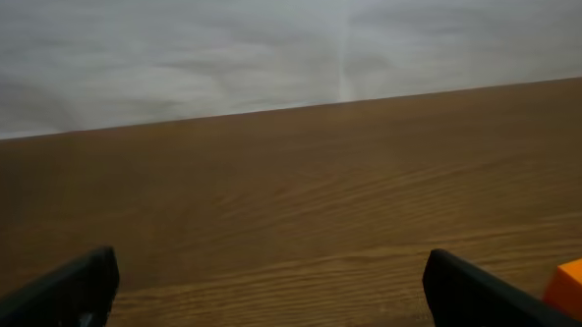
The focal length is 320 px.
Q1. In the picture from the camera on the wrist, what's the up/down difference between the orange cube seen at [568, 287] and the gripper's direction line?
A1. 0.100 metres down.

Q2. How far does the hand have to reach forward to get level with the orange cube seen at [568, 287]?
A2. 0.089 metres.

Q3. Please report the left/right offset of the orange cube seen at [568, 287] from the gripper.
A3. 0.194 metres right.

